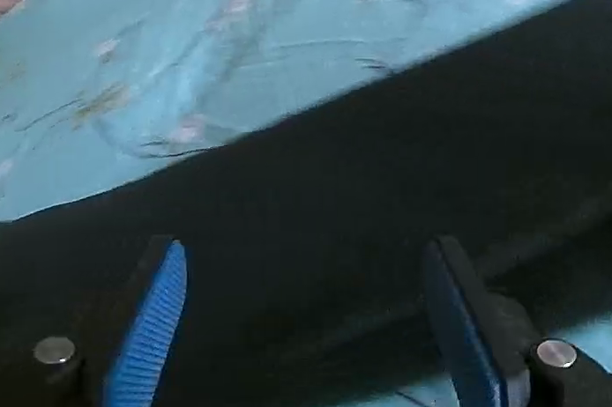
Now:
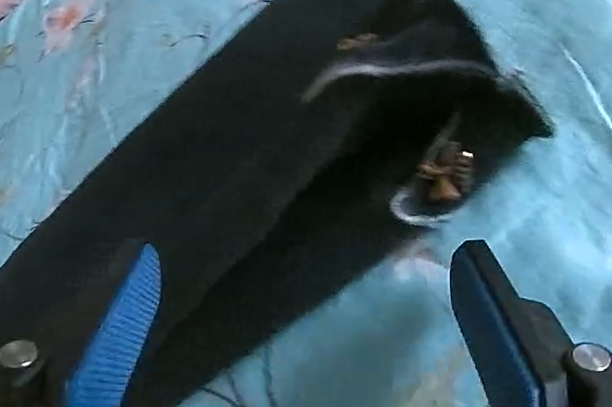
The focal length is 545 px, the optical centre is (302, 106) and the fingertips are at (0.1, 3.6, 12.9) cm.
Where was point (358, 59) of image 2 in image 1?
out of view
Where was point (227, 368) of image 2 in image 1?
[434, 376]
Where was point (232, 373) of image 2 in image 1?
[438, 381]
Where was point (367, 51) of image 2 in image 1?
out of view
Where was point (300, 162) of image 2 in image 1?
out of view
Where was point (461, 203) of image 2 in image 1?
out of view
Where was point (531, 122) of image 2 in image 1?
out of view
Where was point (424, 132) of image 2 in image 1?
out of view
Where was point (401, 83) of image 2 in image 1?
out of view
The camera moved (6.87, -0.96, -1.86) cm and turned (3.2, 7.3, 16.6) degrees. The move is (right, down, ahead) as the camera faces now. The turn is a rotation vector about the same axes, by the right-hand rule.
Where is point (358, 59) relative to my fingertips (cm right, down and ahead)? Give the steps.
In image 1: out of view, so can't triangulate
Depth ≈ 13.9 cm
Right of the camera = (x − centre x) × depth / focal length = (358 − 302) × 13.9 / 545 = 1.4 cm
Down from the camera = (y − centre y) × depth / focal length = (59 − 106) × 13.9 / 545 = -1.2 cm
From the fingertips = (right, down, depth) − fingertips = (1.4, -1.2, 13.9) − (0.1, 3.6, 12.9) = (1.3, -4.8, 1.0) cm
Between the fingers? no
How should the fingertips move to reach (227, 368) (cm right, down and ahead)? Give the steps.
In image 1: (434, 376)
Lens distortion: too large to triangulate
Depth ≈ 16.0 cm
Right of the camera ≈ -2.4 cm
Down from the camera ≈ 8.5 cm
From the fingertips = (right, down, depth) − fingertips = (-2.4, 8.5, 16.0) − (0.1, 3.6, 12.9) = (-2.5, 4.9, 3.1) cm
Between the fingers? no
